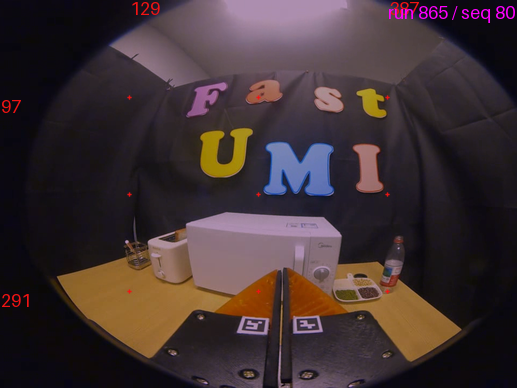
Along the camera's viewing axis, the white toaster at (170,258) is 46 cm out.
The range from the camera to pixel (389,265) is 36 cm.
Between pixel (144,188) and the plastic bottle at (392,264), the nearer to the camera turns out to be the plastic bottle at (392,264).
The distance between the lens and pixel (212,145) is 95 cm.
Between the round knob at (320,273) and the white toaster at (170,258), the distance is 44 cm.
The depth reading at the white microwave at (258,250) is 40 cm.
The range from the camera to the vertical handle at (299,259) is 36 cm.
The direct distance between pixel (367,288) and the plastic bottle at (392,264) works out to 12 cm.
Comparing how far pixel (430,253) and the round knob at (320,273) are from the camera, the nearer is the round knob at (320,273).
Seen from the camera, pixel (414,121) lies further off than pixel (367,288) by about 28 cm.
